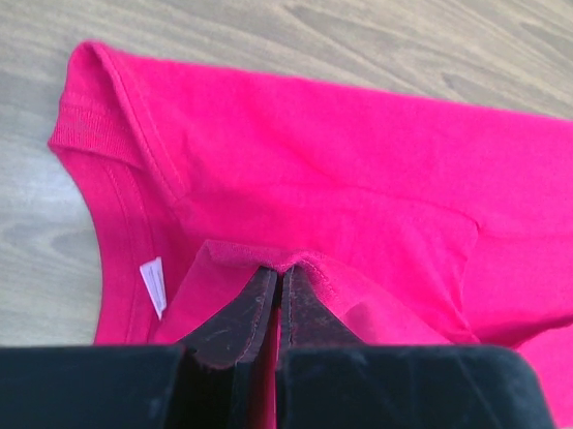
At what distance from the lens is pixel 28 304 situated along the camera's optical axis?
0.204 m

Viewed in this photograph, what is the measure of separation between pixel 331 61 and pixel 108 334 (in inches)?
8.19

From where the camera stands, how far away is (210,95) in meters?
0.226

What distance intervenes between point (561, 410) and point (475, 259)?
162 mm

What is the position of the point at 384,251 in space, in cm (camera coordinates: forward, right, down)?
(26.5, 6.5, 2.5)

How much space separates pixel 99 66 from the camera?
199mm

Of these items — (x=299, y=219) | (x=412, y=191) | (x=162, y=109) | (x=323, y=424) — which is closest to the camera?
(x=323, y=424)

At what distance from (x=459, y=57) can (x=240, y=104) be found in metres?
0.174

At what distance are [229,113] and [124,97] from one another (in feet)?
0.185

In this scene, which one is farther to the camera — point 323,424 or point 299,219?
point 299,219

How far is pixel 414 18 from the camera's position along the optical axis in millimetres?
281

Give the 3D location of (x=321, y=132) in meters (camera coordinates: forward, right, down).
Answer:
(0.249, 0.021, -0.050)

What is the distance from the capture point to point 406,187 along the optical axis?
271 millimetres

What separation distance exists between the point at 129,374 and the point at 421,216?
26.3 centimetres

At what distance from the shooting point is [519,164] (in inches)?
12.06

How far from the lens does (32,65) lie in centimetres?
20.5

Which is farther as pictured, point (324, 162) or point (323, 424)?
point (324, 162)

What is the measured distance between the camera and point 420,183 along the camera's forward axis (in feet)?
0.901

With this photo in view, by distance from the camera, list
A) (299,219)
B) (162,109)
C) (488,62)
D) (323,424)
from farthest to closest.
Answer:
(488,62), (299,219), (162,109), (323,424)

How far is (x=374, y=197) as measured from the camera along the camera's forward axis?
0.263 m

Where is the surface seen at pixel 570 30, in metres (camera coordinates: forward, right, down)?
(0.335, 0.239, -0.155)

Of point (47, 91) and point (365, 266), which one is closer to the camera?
point (47, 91)

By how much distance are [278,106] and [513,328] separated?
0.815ft
